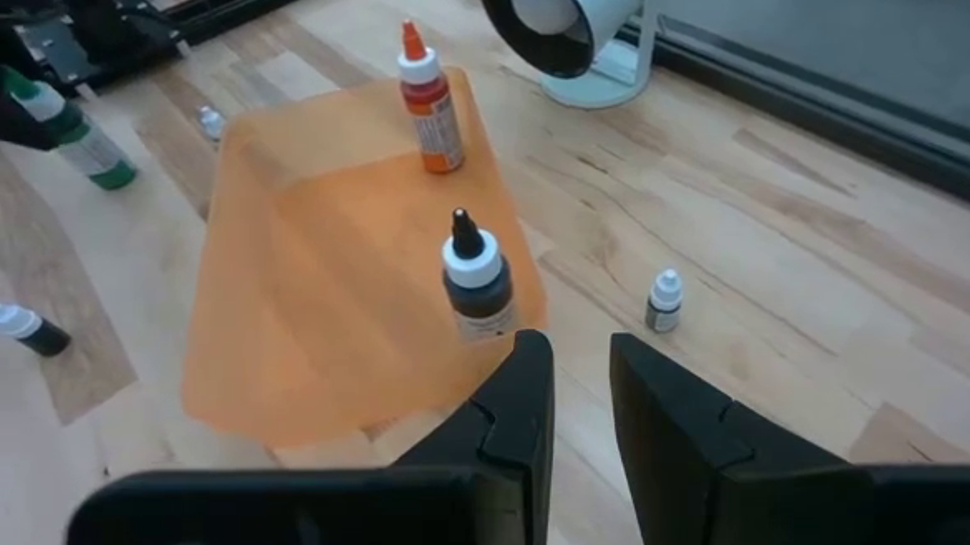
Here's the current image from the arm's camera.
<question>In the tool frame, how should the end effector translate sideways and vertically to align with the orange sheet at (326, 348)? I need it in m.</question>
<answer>0.145 to the left and 0.121 down</answer>
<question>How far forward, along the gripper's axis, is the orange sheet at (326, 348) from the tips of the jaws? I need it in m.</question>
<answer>0.214</answer>
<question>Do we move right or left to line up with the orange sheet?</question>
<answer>left</answer>
